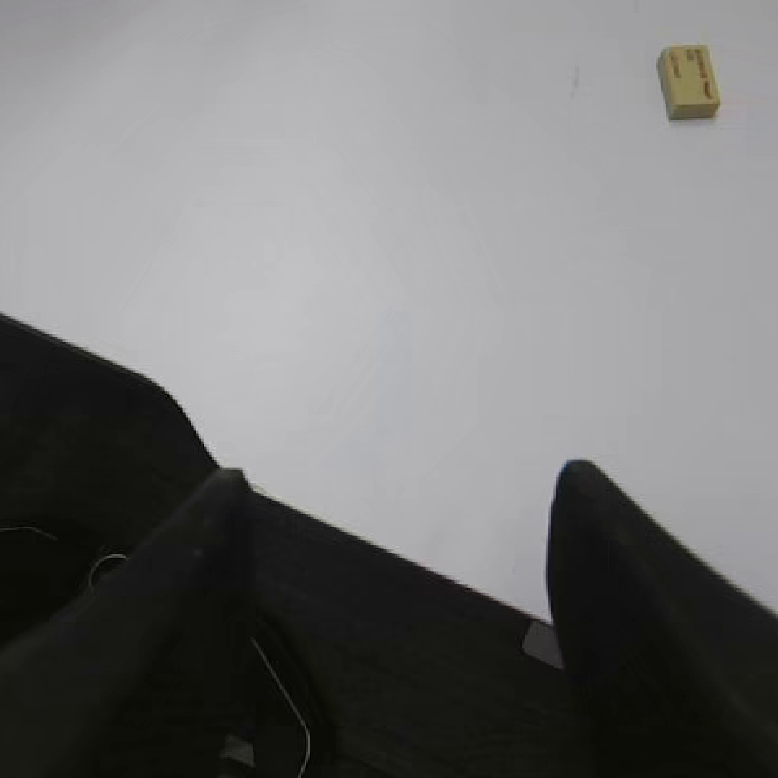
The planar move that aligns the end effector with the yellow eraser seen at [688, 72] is 13.3 centimetres right and 4.1 centimetres up.
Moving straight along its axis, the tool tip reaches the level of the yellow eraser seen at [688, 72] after 28.2 centimetres.
